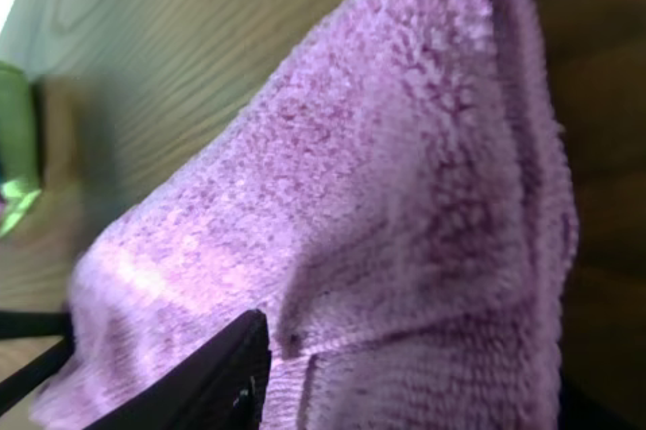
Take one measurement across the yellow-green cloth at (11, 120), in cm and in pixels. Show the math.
True size ~ 12.9 cm
Opposite edges: (6, 63), (20, 220)
Size in the image = sqrt((20 - 6)**2 + (220 - 63)**2) = 158 px
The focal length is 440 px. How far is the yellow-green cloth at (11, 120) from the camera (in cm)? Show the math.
Distance from the camera = focal length * true size / size in the image = 440 * 12.9 / 158 = 35.9 cm
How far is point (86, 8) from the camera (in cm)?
28.7
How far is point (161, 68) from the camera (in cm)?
20.9
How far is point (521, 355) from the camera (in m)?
0.072
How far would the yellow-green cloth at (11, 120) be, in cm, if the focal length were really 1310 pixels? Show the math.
Distance from the camera = focal length * true size / size in the image = 1310 * 12.9 / 158 = 107.0 cm
